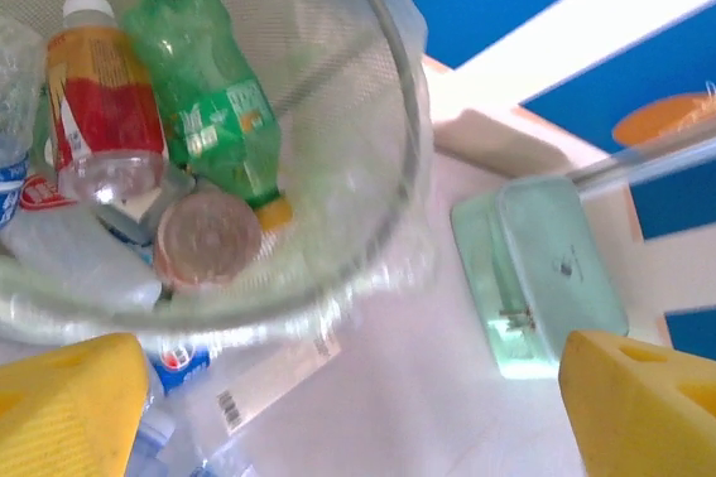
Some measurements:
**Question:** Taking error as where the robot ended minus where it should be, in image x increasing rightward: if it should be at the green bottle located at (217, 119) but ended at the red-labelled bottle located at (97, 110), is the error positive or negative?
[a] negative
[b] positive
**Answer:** [a]

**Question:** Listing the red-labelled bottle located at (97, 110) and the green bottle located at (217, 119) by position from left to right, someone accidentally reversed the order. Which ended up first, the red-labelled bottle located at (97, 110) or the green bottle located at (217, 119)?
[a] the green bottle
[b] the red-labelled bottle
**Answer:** [a]

